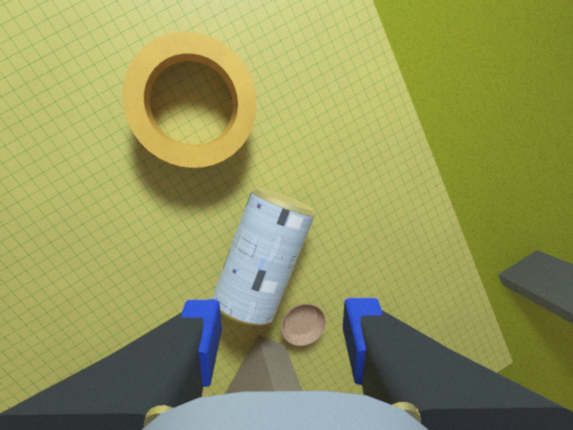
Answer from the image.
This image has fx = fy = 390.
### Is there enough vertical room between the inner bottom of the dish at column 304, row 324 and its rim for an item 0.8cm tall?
Yep

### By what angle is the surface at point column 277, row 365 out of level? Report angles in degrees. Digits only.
90

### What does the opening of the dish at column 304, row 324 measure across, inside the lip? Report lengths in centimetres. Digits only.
5.0

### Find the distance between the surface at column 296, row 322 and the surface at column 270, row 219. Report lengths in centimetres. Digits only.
15.8

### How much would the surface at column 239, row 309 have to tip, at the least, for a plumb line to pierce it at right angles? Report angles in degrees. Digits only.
20

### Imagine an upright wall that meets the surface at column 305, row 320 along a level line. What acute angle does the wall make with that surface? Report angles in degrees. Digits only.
90

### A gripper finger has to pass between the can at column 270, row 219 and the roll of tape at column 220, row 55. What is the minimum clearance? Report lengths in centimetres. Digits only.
4.0

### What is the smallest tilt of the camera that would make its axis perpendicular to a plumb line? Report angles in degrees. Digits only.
71

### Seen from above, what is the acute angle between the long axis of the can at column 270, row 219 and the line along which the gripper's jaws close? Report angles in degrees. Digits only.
68

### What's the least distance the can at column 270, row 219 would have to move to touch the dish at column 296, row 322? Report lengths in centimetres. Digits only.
2.4

